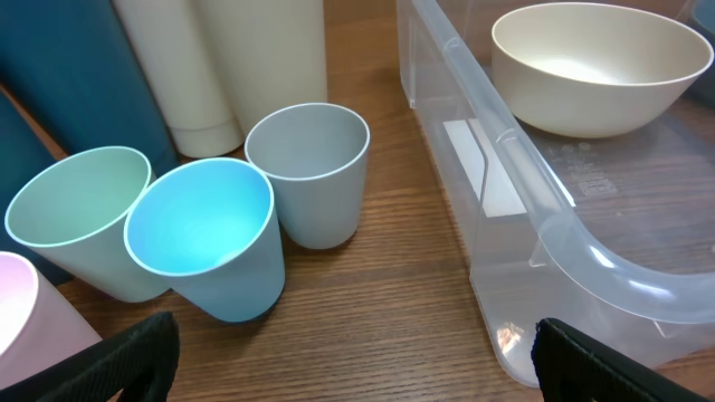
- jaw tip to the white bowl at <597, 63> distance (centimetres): 40.7
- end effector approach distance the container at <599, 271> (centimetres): 1.9
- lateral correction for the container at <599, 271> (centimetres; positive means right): +7.4
